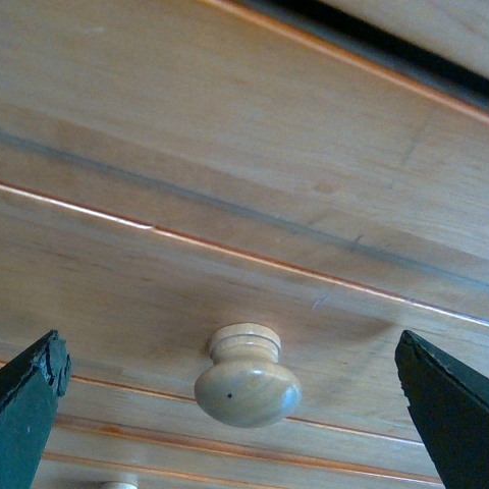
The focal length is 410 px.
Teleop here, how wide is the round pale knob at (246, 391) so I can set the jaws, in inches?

Around 0.8 inches

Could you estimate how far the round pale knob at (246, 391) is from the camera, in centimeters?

Around 9.1 centimeters

